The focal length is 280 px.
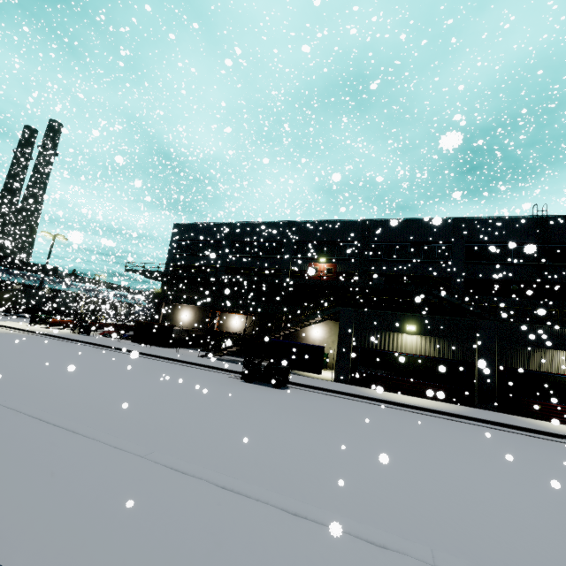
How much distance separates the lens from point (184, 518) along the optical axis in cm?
391

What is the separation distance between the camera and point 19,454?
16.4 ft

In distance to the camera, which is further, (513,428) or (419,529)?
(513,428)

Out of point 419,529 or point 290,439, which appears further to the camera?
point 290,439

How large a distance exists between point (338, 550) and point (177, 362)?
17661 millimetres

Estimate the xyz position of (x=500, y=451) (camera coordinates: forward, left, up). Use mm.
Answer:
(9555, -7330, -5688)

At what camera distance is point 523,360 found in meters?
15.7

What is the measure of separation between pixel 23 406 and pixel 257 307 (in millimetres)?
22449

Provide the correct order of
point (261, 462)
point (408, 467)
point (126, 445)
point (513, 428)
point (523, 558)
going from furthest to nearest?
1. point (513, 428)
2. point (408, 467)
3. point (261, 462)
4. point (126, 445)
5. point (523, 558)

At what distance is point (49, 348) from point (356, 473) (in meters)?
21.1

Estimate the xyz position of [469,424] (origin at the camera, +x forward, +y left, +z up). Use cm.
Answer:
(1288, -847, -642)

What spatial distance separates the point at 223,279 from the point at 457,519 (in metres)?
29.5

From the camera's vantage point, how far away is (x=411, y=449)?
8.62 meters

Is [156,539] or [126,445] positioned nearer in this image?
[156,539]

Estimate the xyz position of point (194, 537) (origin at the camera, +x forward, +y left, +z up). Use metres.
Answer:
(3.60, 1.13, -3.24)

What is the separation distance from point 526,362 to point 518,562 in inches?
592

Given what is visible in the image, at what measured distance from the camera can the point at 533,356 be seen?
15.6m

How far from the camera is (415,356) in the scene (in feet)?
58.0

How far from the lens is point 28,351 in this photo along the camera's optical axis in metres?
16.5

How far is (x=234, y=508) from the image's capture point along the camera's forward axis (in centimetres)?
430

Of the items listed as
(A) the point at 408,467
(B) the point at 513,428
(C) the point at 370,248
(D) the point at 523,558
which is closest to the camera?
(D) the point at 523,558

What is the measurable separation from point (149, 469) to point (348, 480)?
412cm

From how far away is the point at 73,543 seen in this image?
3.29 metres
